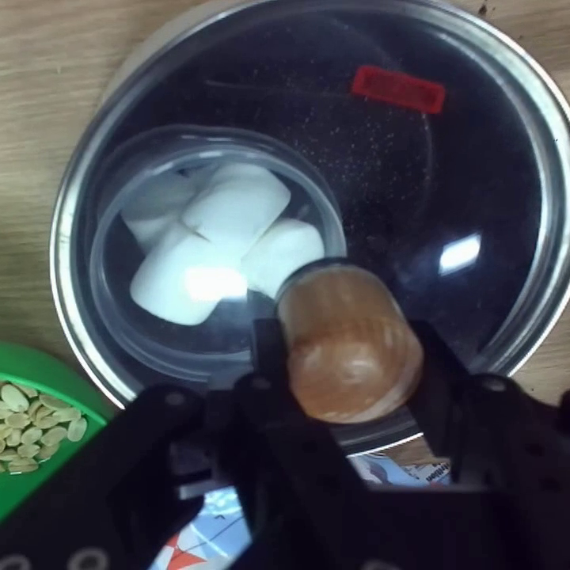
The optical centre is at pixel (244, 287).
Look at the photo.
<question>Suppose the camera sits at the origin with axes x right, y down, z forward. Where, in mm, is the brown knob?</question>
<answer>29, 19, 148</answer>
